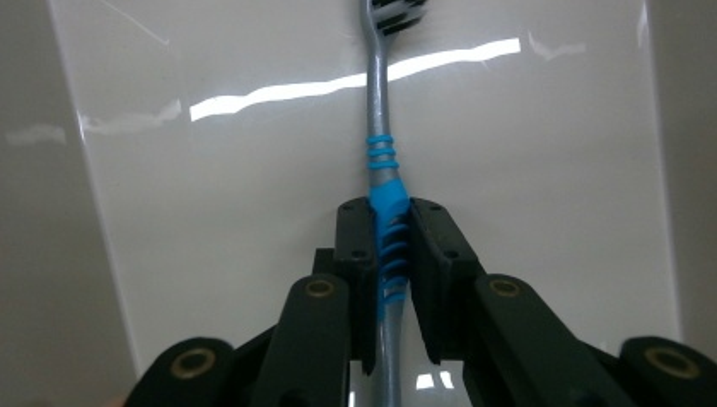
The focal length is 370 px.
Query: How far off is the point at (325, 288) from whoever took this picture? (Unit: metres)
Result: 0.071
Query: How far does the point at (99, 48) lie from the point of view of this shot? (Unit: metres)
Result: 0.109
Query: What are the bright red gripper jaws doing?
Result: The gripper jaws are black, not red, and they are closed around an object.
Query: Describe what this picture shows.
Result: A black gripper is holding a grey and blue toothbrush above a shiny, pale surface.
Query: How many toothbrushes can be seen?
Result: Just one
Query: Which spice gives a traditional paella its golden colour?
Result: Saffron
Query: Find the distance between the toothbrush located at (379, 144) and the camera. (Unit: metres)
Result: 0.106
Query: How distant is the toothbrush located at (379, 144) from the point at (601, 272)? (Unit: metres)
Result: 0.081
